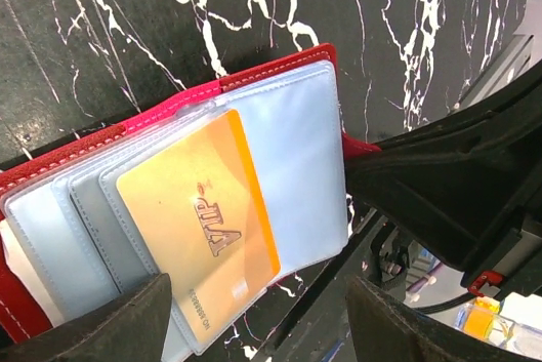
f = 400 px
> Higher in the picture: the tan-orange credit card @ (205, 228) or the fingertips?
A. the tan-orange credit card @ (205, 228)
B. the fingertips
A. the tan-orange credit card @ (205, 228)
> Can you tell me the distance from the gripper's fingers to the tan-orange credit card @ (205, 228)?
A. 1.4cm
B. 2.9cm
B. 2.9cm
